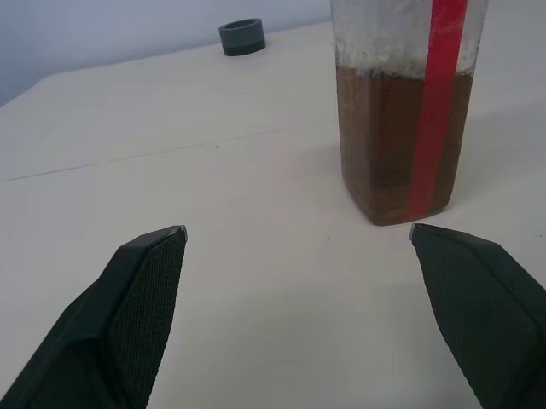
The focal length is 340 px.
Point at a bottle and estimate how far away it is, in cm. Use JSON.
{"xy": [409, 110], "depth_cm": 14.2}
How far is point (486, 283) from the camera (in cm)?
6.8
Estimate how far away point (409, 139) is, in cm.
14.9
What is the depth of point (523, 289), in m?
0.063
